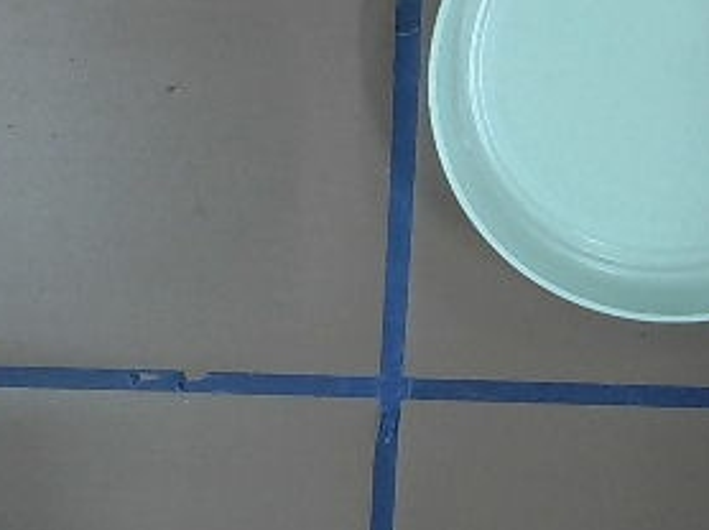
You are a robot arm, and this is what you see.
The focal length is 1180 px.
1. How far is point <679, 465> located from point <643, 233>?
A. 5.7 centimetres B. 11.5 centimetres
B. 11.5 centimetres
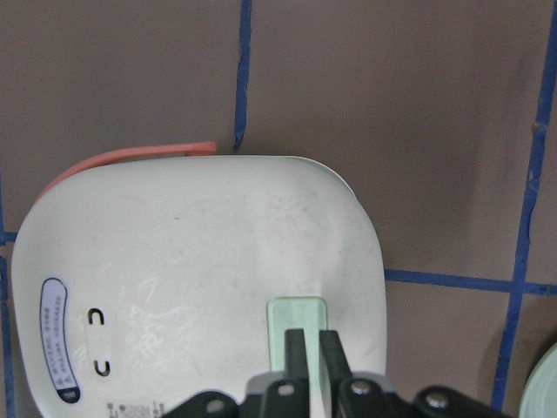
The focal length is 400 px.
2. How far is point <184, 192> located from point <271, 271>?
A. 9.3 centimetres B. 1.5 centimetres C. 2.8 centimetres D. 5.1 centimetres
D. 5.1 centimetres
